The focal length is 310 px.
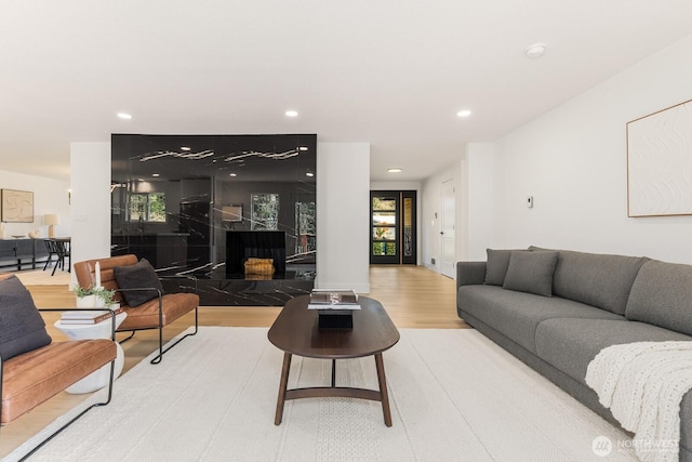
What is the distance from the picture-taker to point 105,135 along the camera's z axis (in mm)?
4629

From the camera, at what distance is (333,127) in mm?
4156

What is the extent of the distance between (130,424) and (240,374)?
0.69 m

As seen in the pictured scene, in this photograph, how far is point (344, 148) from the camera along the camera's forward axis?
16.1 ft

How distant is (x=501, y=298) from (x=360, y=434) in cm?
181

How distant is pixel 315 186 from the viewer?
449 cm

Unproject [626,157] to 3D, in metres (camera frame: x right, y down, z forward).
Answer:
(2.43, -0.64, 2.67)

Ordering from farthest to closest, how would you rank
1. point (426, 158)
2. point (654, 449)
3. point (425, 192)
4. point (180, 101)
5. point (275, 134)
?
point (425, 192) > point (426, 158) > point (275, 134) > point (180, 101) > point (654, 449)

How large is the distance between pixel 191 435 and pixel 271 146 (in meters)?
3.69

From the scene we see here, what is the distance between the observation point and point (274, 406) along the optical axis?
1828 millimetres

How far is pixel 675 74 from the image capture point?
231cm

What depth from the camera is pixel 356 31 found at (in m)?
2.16

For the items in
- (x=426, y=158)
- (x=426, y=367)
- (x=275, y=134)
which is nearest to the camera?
(x=426, y=367)

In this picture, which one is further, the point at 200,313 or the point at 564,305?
the point at 200,313

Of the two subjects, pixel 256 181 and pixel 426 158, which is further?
pixel 426 158

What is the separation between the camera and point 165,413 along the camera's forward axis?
1745mm

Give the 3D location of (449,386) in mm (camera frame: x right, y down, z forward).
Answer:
(692, 1044, 2068)

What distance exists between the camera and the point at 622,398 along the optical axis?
1.46m

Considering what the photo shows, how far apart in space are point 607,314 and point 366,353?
74.9 inches

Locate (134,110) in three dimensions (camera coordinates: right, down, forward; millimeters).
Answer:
(-2480, -1408, 3619)

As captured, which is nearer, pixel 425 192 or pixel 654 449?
pixel 654 449

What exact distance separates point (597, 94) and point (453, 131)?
64.9 inches

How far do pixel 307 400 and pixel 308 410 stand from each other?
4.5 inches
